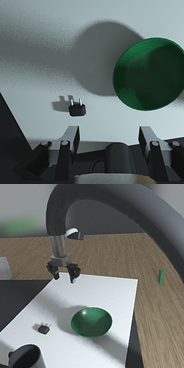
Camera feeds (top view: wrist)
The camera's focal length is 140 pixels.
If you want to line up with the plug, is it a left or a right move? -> left
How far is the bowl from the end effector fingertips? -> roughly 7.8 in
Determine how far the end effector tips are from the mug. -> roughly 8.8 in
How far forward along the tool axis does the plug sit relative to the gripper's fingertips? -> roughly 6.3 in
